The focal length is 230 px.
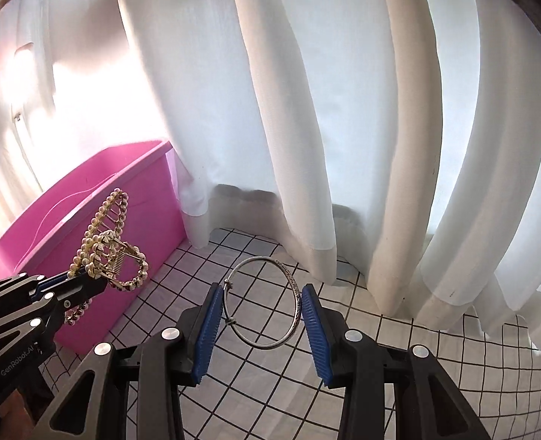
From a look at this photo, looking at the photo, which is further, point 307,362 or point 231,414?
point 307,362

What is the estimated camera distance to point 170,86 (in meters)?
0.22

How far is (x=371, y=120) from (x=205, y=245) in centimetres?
30.9

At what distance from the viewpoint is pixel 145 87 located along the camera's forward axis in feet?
0.73

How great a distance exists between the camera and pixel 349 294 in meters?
0.28

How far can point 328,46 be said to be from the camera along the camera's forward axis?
189 millimetres

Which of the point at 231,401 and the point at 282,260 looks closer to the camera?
the point at 231,401

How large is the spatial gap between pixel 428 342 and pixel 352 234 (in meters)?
0.18

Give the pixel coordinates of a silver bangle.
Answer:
(264,308)

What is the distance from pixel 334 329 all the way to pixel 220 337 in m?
0.22

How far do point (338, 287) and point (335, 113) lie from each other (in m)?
0.22

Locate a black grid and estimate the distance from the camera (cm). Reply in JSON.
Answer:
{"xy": [298, 395], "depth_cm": 19.1}

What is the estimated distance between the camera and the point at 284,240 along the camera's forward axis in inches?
14.18

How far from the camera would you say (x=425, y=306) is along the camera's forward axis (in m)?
0.22

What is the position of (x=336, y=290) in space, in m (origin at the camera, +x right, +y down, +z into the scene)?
(0.089, 0.092, 0.291)

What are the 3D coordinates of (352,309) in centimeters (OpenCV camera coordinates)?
(10.5, 11.1, 26.6)

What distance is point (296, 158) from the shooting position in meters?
0.21

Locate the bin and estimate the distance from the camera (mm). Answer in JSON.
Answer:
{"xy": [148, 207], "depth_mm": 287}

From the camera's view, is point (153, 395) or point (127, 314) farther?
point (127, 314)

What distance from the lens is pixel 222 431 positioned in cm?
16.1
